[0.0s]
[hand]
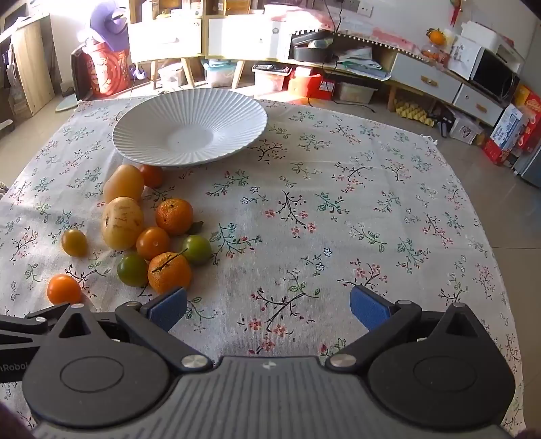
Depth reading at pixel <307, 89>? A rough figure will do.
approximately 111 cm
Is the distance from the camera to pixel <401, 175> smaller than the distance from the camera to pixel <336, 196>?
no
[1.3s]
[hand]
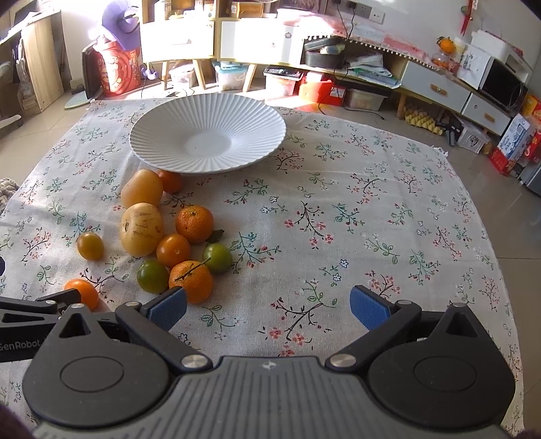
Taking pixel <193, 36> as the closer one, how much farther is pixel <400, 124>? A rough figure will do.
approximately 31 cm
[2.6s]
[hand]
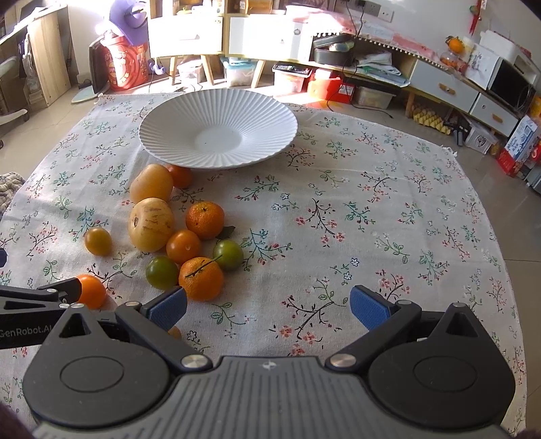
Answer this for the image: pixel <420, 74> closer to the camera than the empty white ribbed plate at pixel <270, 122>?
no
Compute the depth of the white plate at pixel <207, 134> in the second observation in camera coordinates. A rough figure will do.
approximately 35 cm
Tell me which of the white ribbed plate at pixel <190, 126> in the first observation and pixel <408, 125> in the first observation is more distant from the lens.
pixel <408, 125> in the first observation
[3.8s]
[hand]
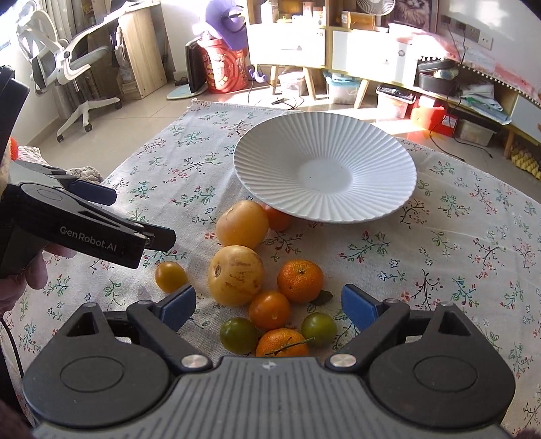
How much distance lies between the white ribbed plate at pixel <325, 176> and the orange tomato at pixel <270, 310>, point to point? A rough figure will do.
approximately 19 cm
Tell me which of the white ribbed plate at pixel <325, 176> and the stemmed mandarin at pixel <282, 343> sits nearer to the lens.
the stemmed mandarin
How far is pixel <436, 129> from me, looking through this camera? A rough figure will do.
approximately 93 cm
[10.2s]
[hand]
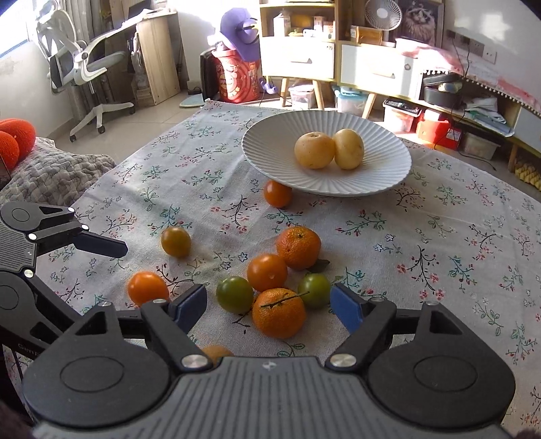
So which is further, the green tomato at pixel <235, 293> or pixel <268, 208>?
pixel <268, 208>
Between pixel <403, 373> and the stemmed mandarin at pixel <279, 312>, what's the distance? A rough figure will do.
approximately 12 cm
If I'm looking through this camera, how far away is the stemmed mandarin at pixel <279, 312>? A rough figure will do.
approximately 17 cm
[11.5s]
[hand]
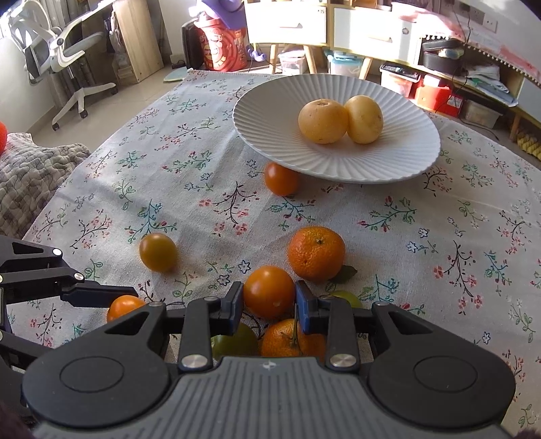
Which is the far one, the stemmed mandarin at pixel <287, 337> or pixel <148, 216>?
pixel <148, 216>
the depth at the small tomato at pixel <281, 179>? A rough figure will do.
approximately 20 cm
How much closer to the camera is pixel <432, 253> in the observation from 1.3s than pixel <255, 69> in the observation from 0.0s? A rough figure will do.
79 cm
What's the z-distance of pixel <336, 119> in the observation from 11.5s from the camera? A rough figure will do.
approximately 22 cm
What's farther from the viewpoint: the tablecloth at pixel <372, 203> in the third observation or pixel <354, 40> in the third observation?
pixel <354, 40> in the third observation
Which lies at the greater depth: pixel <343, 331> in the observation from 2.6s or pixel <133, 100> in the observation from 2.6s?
pixel <133, 100> in the observation from 2.6s
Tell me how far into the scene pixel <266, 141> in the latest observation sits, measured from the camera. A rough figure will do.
approximately 21 cm
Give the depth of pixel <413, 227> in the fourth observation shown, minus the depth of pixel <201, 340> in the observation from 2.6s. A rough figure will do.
6 cm
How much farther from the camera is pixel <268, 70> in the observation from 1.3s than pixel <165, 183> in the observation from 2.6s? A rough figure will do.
82 cm
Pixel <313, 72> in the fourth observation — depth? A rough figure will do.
approximately 106 cm
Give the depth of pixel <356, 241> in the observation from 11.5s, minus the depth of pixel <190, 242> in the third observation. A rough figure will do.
-3 cm
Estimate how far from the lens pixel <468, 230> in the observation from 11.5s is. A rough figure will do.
approximately 18 cm
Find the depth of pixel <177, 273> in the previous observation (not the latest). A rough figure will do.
approximately 22 cm
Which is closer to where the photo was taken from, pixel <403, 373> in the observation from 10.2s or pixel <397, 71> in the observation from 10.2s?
pixel <403, 373> in the observation from 10.2s
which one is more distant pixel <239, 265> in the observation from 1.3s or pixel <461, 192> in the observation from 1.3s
pixel <461, 192> in the observation from 1.3s
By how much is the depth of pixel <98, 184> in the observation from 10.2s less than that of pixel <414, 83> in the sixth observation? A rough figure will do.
57 cm
